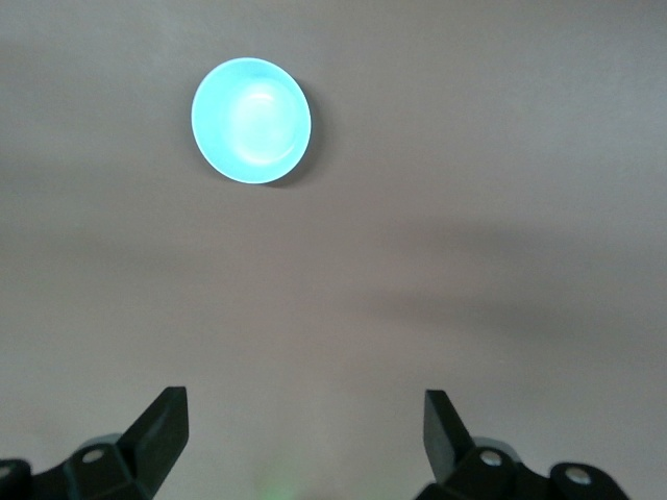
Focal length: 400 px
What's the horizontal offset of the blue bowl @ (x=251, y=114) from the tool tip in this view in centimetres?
Left 7.7 cm.

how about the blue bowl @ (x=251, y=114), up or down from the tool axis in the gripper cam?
Up.

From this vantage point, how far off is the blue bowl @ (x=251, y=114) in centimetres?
42.9 cm.

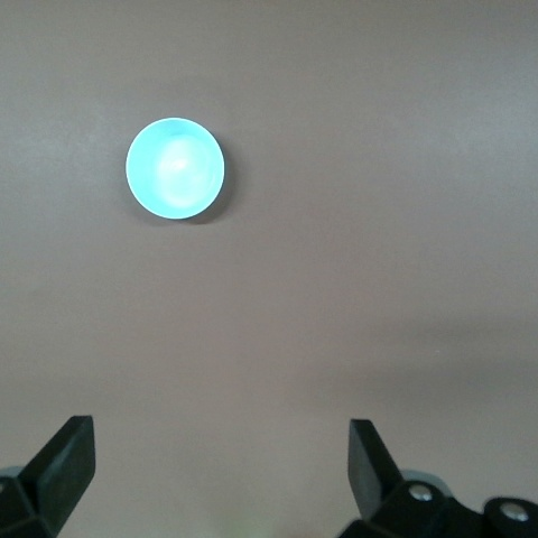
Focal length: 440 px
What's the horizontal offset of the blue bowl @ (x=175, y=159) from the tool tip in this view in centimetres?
Left 8.6 cm.

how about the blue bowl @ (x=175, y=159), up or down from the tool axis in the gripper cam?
Up.

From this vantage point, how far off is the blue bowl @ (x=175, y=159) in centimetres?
55.5 cm.

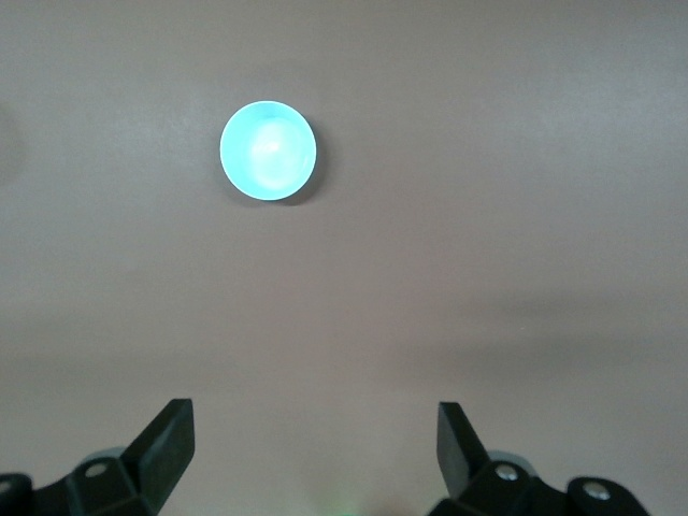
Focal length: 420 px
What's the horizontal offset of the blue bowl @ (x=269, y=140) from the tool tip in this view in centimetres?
Left 8.7 cm.

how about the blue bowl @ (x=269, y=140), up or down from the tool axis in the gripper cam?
Up.

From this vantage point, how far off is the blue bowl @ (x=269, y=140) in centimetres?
54.3 cm.

